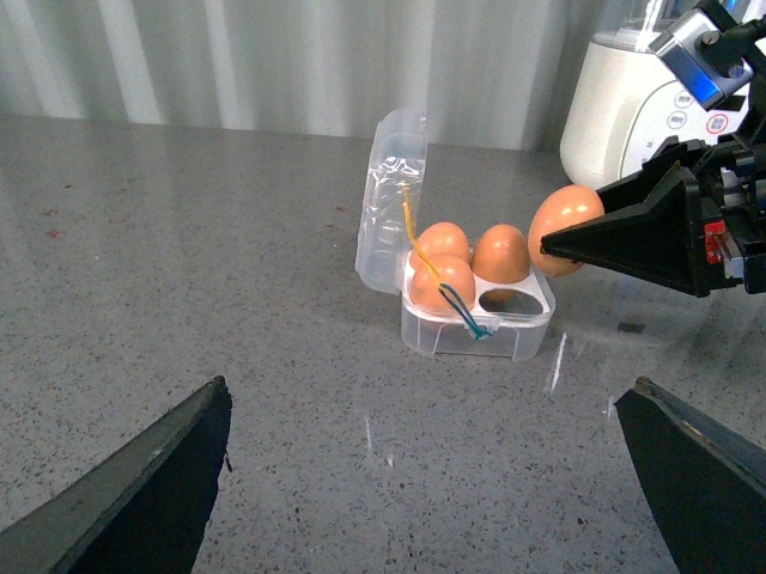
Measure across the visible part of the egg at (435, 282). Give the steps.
Actual size ~ 3.9 cm
Endpoints: (412, 281), (474, 285)
Size in the image = sqrt((474 - 412)**2 + (285 - 281)**2) = 62 px
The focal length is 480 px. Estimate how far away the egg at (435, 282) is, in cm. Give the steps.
Depth = focal length * actual size / size in the image = 480 * 3.9 / 62 = 30.2 cm
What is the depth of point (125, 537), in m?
0.065
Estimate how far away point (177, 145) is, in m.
0.688
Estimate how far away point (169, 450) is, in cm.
7.5
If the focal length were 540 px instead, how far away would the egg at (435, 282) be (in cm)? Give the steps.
Depth = focal length * actual size / size in the image = 540 * 3.9 / 62 = 34.0 cm
